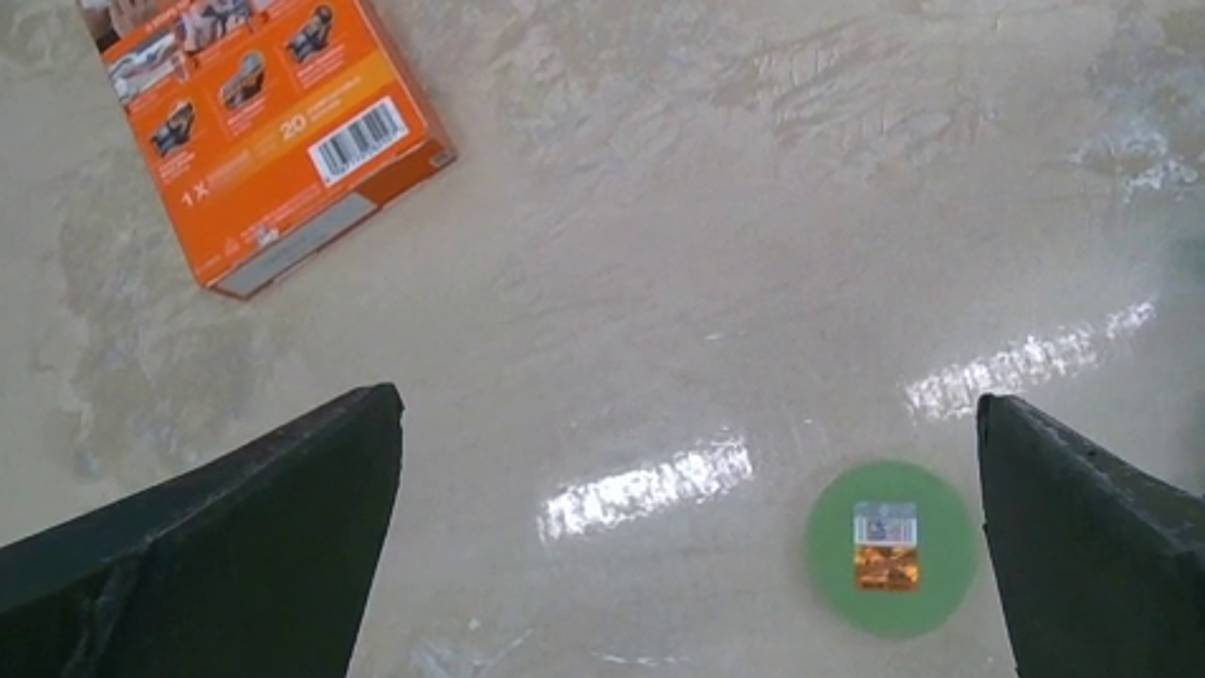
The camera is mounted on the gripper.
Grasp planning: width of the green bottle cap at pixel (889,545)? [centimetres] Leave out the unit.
5.0
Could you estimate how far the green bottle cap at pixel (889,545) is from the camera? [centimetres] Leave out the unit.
28.3
